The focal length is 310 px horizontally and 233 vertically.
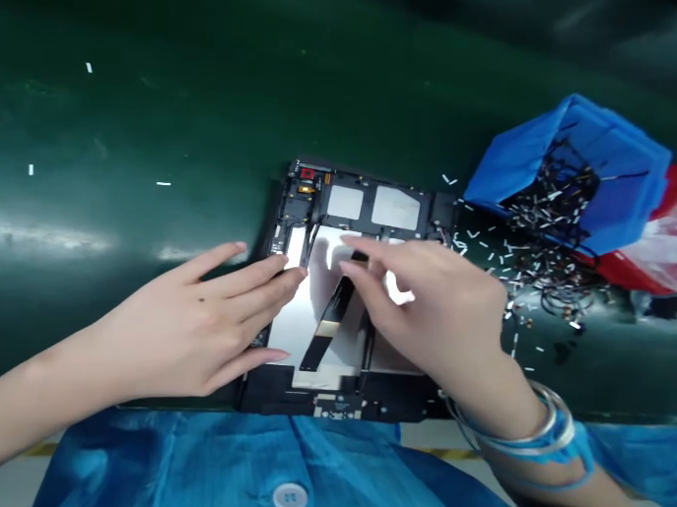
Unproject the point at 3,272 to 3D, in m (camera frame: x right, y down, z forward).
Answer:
(-0.220, 0.016, 0.151)

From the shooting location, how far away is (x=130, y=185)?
19.6cm

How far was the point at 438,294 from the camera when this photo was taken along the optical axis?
0.577 feet

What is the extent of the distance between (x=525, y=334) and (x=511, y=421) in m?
0.165

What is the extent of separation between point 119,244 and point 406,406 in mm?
268

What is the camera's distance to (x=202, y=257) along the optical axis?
153mm

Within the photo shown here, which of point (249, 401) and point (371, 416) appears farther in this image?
point (371, 416)

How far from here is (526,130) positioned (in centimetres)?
32.4

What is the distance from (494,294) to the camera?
0.192m

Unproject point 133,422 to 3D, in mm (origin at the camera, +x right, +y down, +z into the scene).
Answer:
(-191, 216, 247)

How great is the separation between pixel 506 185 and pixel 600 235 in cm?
11.1

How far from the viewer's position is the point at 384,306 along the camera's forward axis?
0.200 metres

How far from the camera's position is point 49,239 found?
0.167 m

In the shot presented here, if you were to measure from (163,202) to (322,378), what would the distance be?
209 mm

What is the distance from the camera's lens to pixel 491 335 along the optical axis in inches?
7.70

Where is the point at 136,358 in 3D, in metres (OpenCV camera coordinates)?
(-0.095, 0.068, 0.126)

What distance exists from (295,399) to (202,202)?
0.670 feet

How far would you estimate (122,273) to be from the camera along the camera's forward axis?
0.188m

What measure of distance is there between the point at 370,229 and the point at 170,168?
168 mm
